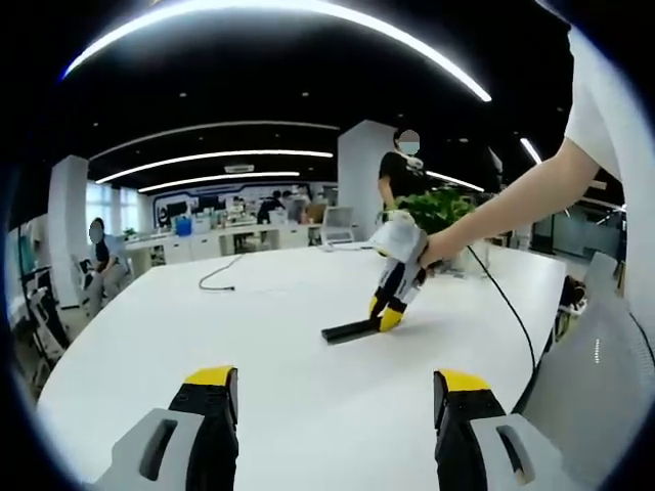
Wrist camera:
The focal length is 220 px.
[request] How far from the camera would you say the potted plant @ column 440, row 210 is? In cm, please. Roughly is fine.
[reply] 70
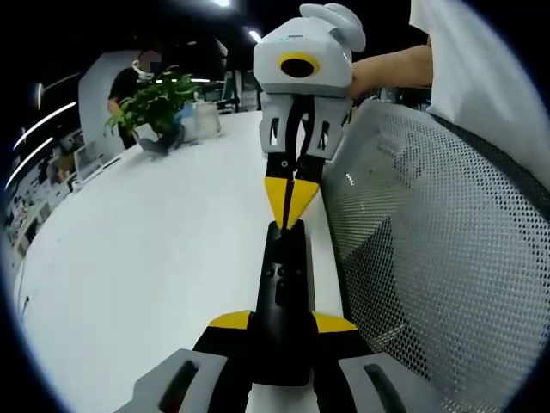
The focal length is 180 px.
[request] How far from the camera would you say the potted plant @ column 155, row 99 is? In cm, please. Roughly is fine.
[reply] 38
